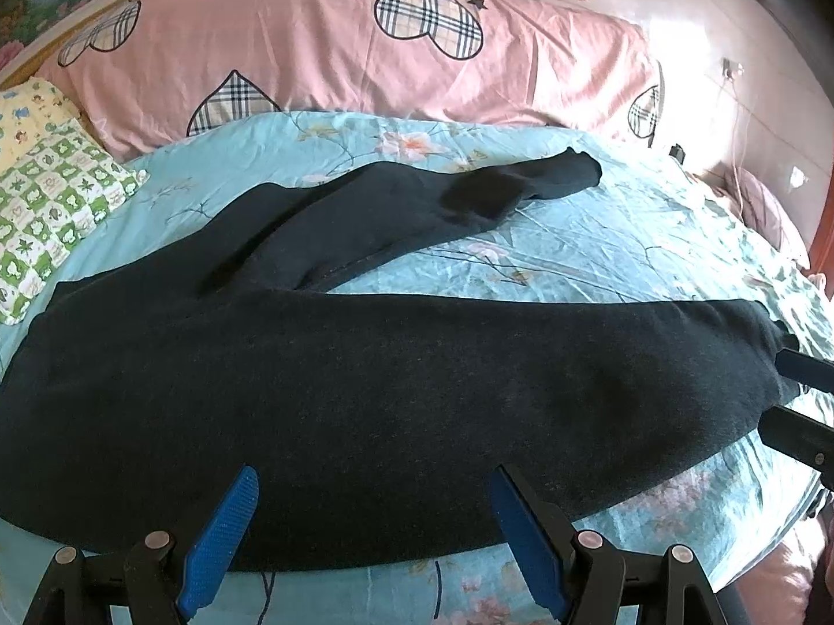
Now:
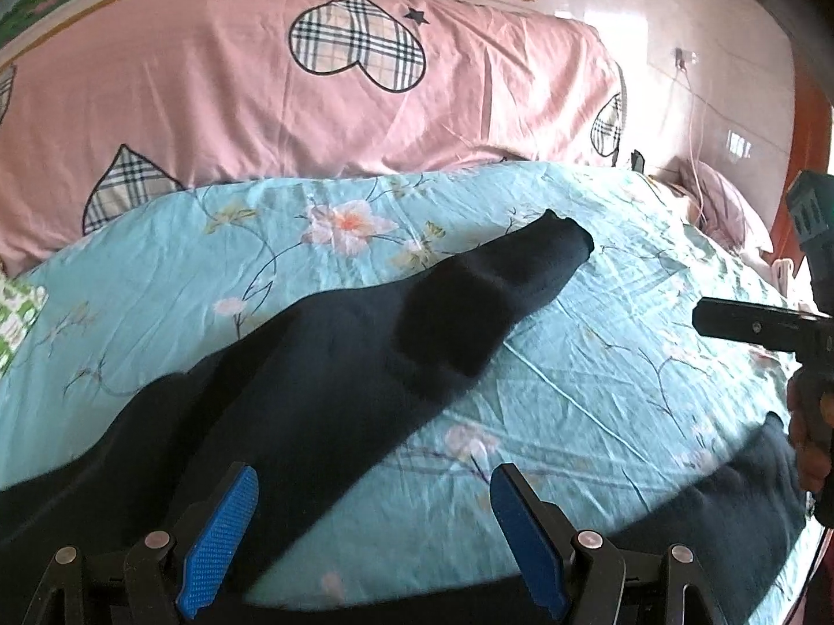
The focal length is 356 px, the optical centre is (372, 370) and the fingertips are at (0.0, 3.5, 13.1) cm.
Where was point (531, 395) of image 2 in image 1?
[536, 236]
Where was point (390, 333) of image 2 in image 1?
[437, 197]
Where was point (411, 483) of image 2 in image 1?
[439, 262]
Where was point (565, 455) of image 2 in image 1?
[559, 265]
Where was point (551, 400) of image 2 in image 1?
[551, 240]
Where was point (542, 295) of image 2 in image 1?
[552, 187]
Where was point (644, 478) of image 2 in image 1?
[625, 290]
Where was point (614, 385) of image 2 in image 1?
[605, 244]
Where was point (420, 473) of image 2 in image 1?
[446, 258]
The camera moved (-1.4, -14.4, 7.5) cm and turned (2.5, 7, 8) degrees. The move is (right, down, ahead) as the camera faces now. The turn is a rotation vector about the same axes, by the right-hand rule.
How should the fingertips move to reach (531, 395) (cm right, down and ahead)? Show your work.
Same point in image 1: (536, 236)
Lens distortion: too large to triangulate
Estimated depth: about 23.0 cm
Right of the camera: about 11.1 cm
Down from the camera: about 1.7 cm
Offset = (right, down, depth) - fingertips = (11.1, 1.7, 23.0) - (0.0, 3.5, 13.1) = (11.1, -1.8, 9.9) cm
Between the fingers? no
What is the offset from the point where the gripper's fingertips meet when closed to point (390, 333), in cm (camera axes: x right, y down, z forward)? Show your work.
Same point in image 1: (437, 197)
Lens distortion: too large to triangulate
Estimated depth: about 27.2 cm
Right of the camera = (x - centre x) * depth / focal length = (390 - 372) * 27.2 / 356 = 1.4 cm
Down from the camera = (y - centre y) * depth / focal length = (333 - 370) * 27.2 / 356 = -2.8 cm
Offset = (right, down, depth) - fingertips = (1.4, -2.8, 27.2) - (0.0, 3.5, 13.1) = (1.4, -6.3, 14.1) cm
Between the fingers? no
